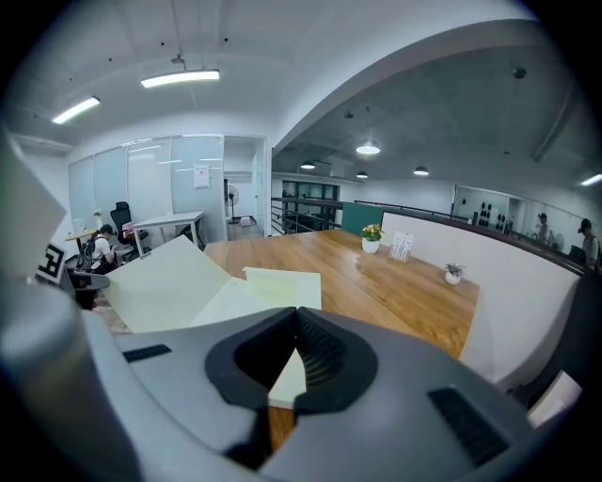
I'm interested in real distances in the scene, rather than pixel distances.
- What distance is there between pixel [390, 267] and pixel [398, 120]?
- 13.5 ft
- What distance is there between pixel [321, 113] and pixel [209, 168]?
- 7.9 ft
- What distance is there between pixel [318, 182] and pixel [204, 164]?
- 13.4 ft
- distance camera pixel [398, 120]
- 8.1 ft
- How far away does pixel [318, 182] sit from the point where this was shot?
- 17.7 ft
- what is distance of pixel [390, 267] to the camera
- 1.8 ft
